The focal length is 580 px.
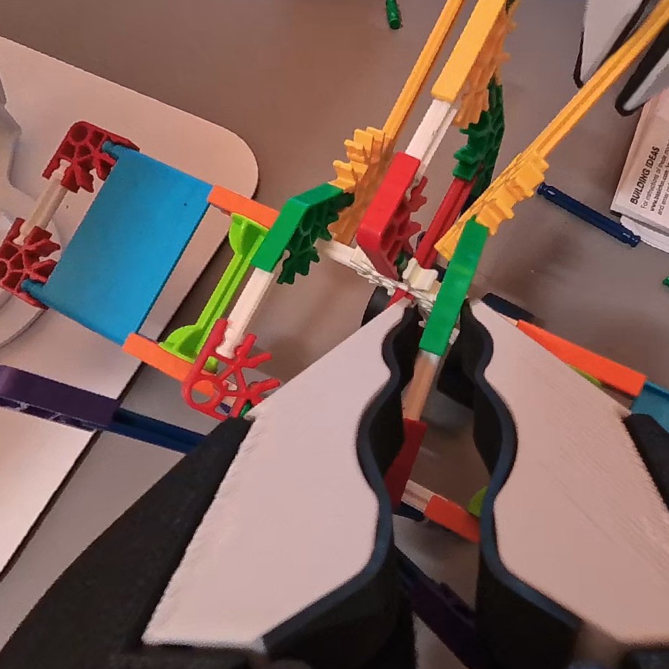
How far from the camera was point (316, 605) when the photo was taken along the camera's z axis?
66 millimetres

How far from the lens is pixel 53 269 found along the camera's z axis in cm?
21.2

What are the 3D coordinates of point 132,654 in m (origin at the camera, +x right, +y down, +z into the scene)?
(-0.020, 0.034, 0.065)

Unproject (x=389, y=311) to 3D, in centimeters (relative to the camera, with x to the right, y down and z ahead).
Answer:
(1.3, -0.5, 12.4)

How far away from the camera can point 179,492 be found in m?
0.086

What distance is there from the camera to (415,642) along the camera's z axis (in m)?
0.196

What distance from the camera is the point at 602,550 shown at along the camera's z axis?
0.065m

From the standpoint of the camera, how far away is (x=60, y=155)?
21.8 centimetres

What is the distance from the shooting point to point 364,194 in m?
0.168

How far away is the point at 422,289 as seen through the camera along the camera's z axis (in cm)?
15.0

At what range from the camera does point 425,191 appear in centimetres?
27.4
